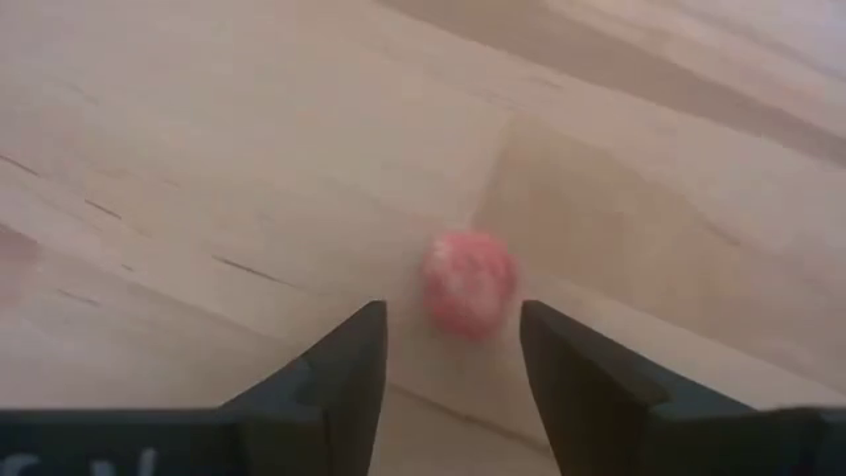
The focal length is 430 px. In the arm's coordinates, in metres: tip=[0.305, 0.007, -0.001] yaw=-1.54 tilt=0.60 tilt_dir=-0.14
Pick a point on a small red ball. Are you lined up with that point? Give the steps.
Small red ball: at (469, 280)
Going straight down, the gripper lands at: (450, 315)
Offset right in the picture ≈ 0.006 m
Offset up in the picture ≈ 0.010 m
Picture right, in the arm's axes = (cos(yaw), sin(yaw)) = (cos(-1.54), sin(-1.54)) = (0.031, -1.000)
Picture up, in the arm's axes = (-sin(yaw), cos(yaw)) = (1.000, 0.031)
Move = offset right × picture right + offset up × picture up = 0.006 × (0.031, -1.000) + 0.010 × (1.000, 0.031) = (0.010, -0.006) m
New position = tip + move = (0.305, 0.007) + (0.010, -0.006) = (0.315, 0.001) m
Distance to move = √(0.010² + (-0.006)²) = 0.012 m
Lined up (within 0.02 m)? 0.012 < 0.02, so yes
